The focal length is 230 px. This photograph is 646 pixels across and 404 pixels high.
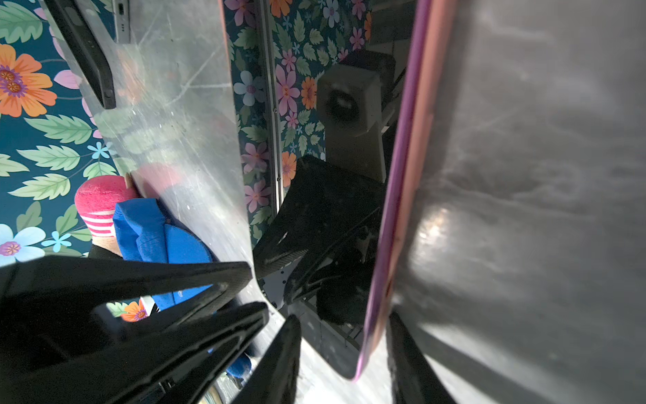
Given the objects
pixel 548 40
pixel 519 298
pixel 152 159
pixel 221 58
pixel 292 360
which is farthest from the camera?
pixel 152 159

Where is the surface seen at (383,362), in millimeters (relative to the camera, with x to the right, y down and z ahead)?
(30, 71, 110)

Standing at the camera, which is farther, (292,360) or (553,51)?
(292,360)

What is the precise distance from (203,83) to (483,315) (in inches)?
6.27

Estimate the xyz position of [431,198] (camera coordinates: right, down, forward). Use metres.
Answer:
(0.033, -0.001, 0.067)

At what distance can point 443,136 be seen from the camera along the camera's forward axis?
5.8cm

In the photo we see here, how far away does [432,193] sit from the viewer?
66 mm

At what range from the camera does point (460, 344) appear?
0.257 ft

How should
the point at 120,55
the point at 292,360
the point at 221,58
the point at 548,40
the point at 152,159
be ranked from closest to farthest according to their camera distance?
the point at 548,40
the point at 292,360
the point at 221,58
the point at 120,55
the point at 152,159

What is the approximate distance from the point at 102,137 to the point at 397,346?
61.9 cm

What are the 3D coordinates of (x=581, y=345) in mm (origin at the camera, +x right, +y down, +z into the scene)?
(65, 34, 54)

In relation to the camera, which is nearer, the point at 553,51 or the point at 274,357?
the point at 553,51

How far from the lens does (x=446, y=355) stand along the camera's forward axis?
8.4cm

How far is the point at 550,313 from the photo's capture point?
56 mm

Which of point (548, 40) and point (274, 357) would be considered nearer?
point (548, 40)

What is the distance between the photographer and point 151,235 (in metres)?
0.285

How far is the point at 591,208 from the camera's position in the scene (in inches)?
1.72

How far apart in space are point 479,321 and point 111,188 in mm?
492

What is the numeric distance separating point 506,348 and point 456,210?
4.4cm

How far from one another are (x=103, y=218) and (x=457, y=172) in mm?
490

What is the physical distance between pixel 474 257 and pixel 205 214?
0.684 feet

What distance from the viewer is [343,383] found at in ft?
0.490

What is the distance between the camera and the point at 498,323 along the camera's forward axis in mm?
67
